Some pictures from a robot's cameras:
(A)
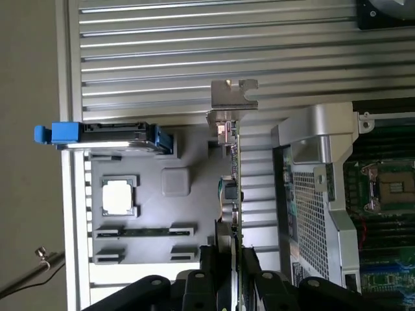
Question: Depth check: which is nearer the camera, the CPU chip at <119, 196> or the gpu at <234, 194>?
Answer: gpu

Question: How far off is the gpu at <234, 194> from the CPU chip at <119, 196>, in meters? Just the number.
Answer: 0.289

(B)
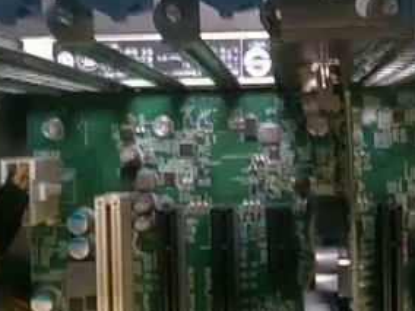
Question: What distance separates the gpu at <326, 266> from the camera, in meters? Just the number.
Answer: 0.150

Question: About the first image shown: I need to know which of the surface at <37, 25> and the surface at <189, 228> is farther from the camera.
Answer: surface at <37, 25>

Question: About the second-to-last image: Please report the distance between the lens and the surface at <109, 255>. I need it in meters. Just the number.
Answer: 0.370

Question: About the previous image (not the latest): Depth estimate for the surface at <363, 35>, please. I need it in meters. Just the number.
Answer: 0.413

